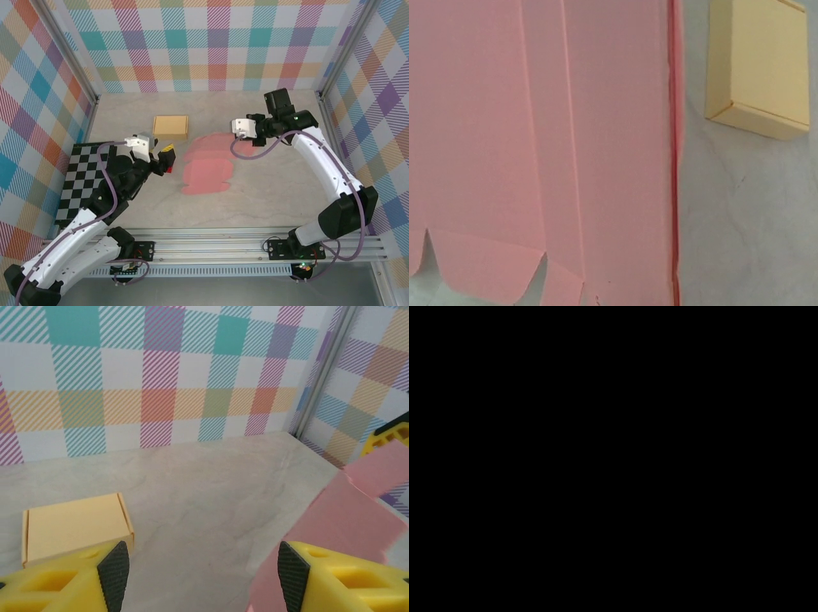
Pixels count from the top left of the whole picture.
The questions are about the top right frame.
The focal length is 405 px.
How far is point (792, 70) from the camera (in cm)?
43.5
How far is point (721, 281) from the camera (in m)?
0.394
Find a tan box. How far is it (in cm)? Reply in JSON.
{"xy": [760, 55], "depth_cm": 41.7}
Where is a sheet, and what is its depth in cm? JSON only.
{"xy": [533, 127], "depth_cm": 18.7}
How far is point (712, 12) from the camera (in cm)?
44.6
